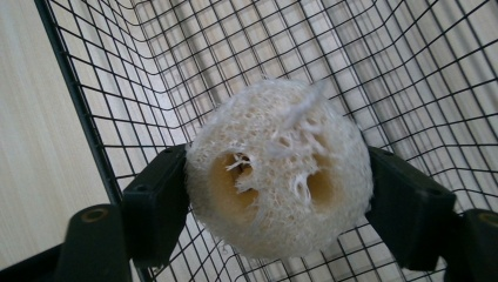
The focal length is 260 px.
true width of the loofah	2.0 inches
